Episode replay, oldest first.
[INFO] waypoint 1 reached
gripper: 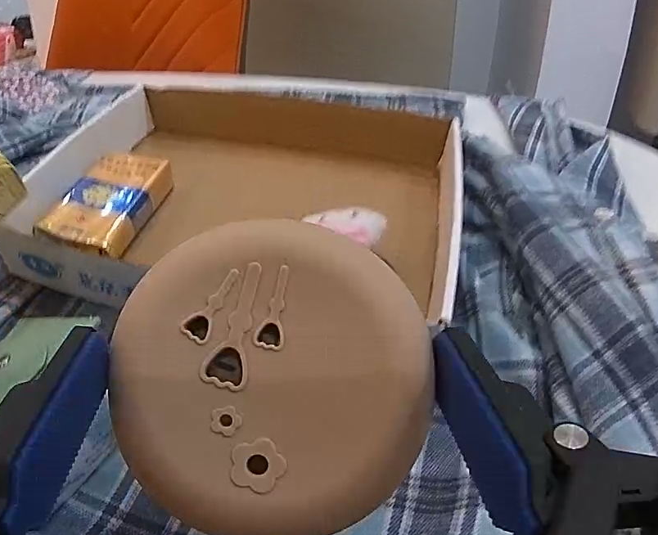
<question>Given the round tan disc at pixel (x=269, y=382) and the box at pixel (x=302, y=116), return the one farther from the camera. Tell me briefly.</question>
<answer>The box.</answer>
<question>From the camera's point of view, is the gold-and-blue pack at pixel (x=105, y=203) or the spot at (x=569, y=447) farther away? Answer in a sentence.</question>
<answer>The gold-and-blue pack at pixel (x=105, y=203) is further.</answer>
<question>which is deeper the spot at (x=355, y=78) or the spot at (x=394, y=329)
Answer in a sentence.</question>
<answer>The spot at (x=355, y=78) is further away.</answer>
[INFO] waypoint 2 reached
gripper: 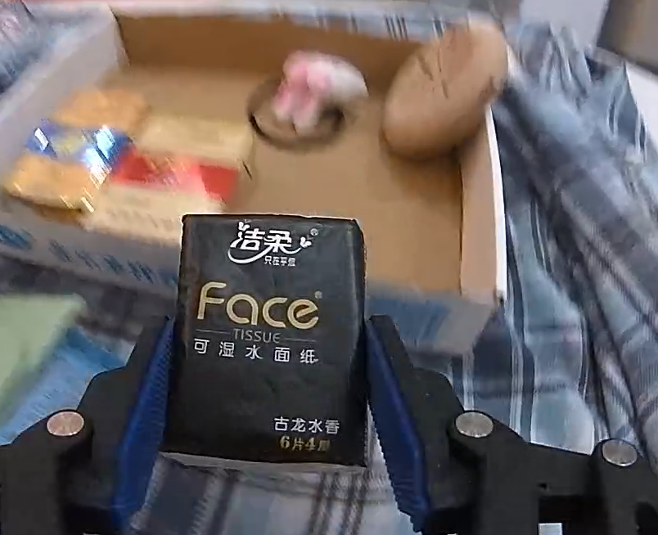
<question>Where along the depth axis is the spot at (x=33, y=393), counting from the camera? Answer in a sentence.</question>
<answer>I'd say 138 millimetres.</answer>
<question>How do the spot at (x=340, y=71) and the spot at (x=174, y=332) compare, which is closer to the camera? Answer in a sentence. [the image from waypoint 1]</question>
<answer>The spot at (x=174, y=332) is closest.</answer>
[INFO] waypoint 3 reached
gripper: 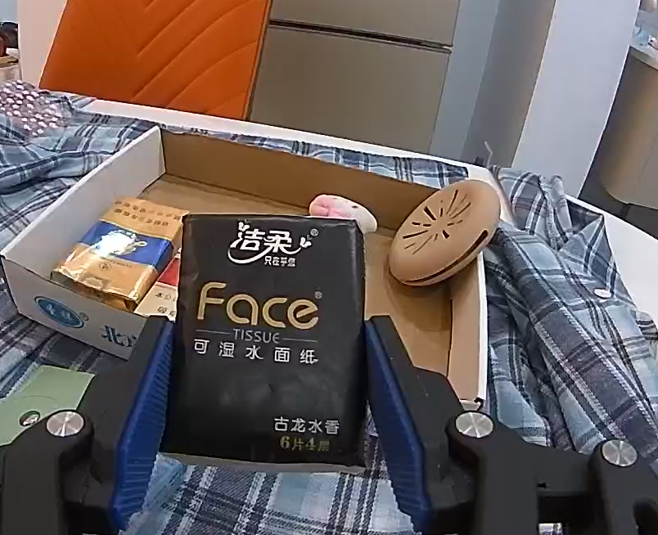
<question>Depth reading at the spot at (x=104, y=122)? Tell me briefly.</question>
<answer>Around 429 millimetres.</answer>
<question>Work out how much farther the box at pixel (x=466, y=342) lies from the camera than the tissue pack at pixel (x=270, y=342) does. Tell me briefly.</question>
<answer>137 millimetres, approximately.</answer>
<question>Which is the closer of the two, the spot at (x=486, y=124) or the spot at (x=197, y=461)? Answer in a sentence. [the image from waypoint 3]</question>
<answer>I'd say the spot at (x=197, y=461).</answer>
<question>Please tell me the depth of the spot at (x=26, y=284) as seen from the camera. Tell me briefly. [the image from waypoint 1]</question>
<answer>Roughly 248 millimetres from the viewpoint.</answer>
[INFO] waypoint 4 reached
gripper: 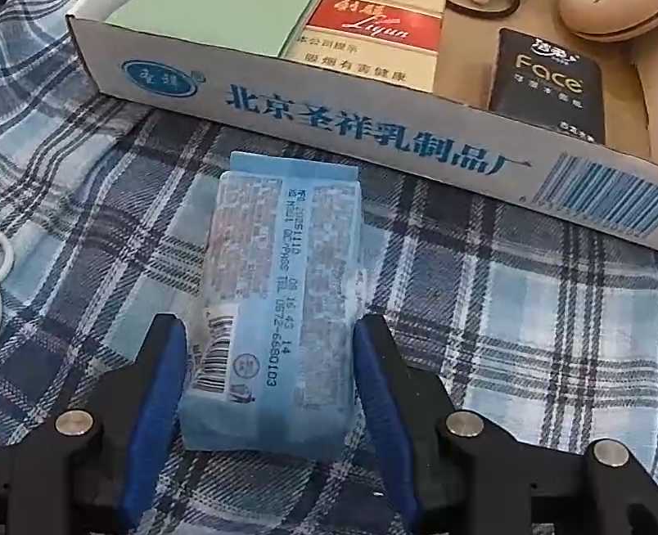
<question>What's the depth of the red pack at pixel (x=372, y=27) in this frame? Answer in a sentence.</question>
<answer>The depth is 170 millimetres.</answer>
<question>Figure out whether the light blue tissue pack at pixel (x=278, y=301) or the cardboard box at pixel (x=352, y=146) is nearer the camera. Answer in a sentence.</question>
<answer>That's the light blue tissue pack.</answer>
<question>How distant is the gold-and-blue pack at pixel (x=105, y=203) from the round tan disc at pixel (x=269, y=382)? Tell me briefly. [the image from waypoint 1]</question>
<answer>Approximately 208 millimetres.</answer>
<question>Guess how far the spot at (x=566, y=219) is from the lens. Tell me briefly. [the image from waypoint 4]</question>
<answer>Roughly 163 millimetres.</answer>
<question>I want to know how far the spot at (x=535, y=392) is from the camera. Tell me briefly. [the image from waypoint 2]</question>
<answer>Approximately 181 millimetres.</answer>
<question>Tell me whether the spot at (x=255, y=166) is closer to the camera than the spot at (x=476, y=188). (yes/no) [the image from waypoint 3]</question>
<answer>No</answer>
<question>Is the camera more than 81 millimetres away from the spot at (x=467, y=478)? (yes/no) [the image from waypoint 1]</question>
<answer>Yes</answer>
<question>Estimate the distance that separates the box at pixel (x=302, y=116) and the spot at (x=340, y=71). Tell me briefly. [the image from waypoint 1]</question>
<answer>Close to 811 millimetres.</answer>
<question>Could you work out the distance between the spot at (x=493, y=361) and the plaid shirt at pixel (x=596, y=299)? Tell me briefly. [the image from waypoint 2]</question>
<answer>Roughly 58 millimetres in a straight line.</answer>
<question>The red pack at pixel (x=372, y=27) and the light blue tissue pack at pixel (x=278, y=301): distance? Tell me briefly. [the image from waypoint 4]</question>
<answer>approx 113 millimetres</answer>
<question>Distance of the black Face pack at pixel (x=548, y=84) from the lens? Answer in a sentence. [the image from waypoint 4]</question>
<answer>The black Face pack at pixel (x=548, y=84) sits about 167 millimetres away.</answer>
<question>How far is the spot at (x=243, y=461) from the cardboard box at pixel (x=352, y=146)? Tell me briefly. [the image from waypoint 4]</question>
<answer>approx 105 millimetres</answer>
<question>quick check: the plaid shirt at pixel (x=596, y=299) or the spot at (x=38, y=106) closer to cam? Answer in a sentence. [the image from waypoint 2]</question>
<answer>The plaid shirt at pixel (x=596, y=299) is nearer.</answer>
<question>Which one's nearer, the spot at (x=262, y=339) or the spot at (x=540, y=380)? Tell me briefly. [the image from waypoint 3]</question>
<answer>The spot at (x=262, y=339), by the look of it.</answer>
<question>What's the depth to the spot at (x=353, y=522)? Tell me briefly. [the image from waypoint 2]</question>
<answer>Depth: 153 millimetres.</answer>
